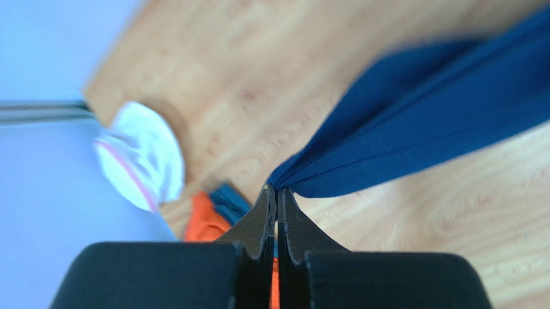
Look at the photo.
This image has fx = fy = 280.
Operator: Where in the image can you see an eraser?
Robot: This photo doesn't show any eraser.
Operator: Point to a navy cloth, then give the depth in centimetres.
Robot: (439,116), 29.8 centimetres
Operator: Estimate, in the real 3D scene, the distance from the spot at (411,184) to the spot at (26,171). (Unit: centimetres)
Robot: The 3D distance between the spot at (411,184) and the spot at (26,171) comes to 60.1 centimetres.
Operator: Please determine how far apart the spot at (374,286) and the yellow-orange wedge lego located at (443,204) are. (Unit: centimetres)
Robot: No yellow-orange wedge lego in view, so I can't say.
